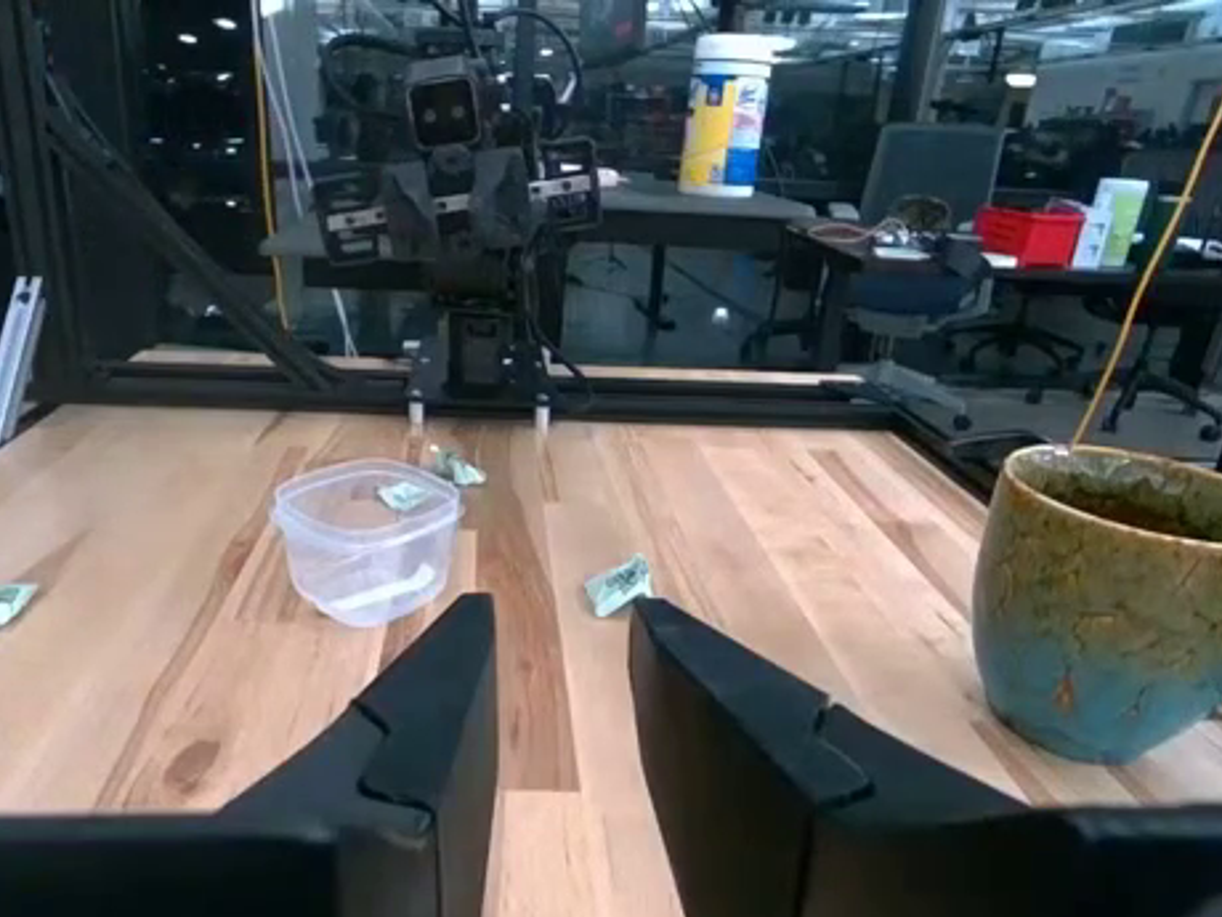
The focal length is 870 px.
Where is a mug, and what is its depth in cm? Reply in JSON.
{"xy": [1143, 570], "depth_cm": 31.0}
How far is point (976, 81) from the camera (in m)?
3.230
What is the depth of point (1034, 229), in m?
2.396
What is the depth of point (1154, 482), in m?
0.372
